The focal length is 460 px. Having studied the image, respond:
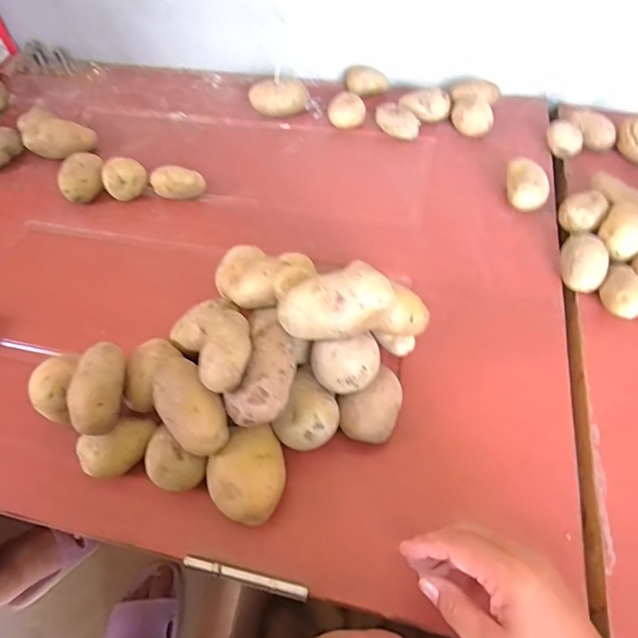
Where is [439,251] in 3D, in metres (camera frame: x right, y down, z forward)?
(0.151, -0.084, 0.583)

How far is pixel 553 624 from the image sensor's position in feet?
0.855

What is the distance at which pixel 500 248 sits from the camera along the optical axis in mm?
577

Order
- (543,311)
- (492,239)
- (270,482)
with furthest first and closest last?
(492,239)
(543,311)
(270,482)

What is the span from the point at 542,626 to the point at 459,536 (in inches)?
2.61

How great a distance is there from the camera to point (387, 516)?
1.329ft

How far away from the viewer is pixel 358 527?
40.1 cm

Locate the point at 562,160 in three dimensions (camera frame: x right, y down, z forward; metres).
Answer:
(0.351, -0.229, 0.671)

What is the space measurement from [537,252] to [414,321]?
0.243 meters

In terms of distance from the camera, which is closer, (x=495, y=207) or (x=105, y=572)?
(x=495, y=207)

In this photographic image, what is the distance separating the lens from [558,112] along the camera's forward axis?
754mm

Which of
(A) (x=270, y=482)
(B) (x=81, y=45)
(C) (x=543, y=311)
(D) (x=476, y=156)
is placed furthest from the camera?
(B) (x=81, y=45)

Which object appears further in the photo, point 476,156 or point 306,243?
point 476,156

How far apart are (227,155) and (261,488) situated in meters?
0.510

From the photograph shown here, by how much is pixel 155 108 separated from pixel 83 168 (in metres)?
0.233

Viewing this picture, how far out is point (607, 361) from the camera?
516mm

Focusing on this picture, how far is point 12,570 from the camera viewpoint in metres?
0.675

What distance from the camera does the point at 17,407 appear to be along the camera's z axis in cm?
47.6

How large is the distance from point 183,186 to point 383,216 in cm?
27.3

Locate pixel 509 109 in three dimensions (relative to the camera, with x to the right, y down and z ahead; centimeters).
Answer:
(29.4, -32.3, 71.6)

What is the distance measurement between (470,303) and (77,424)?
0.417m

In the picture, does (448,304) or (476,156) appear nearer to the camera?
(448,304)

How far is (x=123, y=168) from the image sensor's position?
0.631 meters
